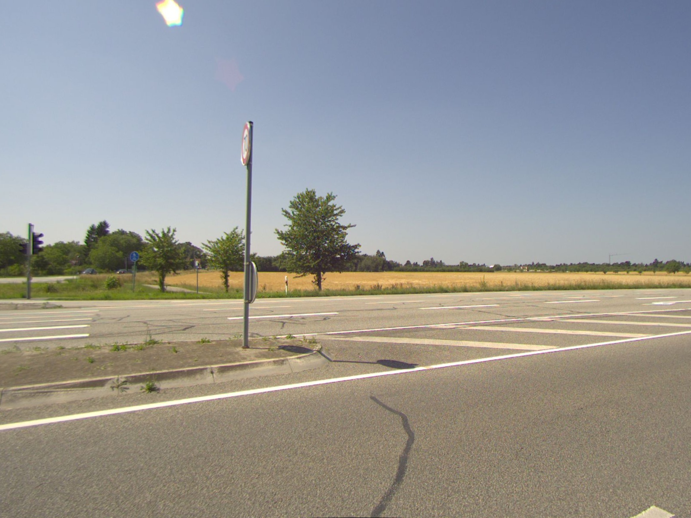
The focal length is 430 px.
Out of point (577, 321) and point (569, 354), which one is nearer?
point (569, 354)

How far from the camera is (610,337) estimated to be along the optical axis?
8.16 metres

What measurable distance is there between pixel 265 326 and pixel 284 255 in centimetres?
2445

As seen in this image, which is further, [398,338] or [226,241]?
[226,241]

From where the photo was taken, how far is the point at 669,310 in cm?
1277

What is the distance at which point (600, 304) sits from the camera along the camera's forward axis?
14041 millimetres

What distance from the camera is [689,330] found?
30.1 feet

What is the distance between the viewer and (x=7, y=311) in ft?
40.1

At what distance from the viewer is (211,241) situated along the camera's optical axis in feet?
108

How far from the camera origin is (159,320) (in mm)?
9650

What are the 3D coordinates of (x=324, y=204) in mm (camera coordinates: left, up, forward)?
(1569, 3861, 31552)

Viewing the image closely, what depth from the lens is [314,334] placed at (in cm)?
792

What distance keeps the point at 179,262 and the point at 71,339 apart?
33.6m

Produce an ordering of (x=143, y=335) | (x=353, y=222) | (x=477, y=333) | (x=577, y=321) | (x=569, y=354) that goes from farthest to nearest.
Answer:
(x=353, y=222), (x=577, y=321), (x=477, y=333), (x=143, y=335), (x=569, y=354)

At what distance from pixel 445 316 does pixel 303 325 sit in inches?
149

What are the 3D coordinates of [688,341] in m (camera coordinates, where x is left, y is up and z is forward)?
(-6.53, -1.51, 7.86)

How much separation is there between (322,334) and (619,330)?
6.36 meters

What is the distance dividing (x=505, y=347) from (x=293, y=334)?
140 inches

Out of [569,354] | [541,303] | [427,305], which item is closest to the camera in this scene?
[569,354]

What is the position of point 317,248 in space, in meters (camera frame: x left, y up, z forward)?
(2.03, 0.73, 30.66)

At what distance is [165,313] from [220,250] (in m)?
24.0

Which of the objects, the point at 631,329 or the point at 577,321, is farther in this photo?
the point at 577,321

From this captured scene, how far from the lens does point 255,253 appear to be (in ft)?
113
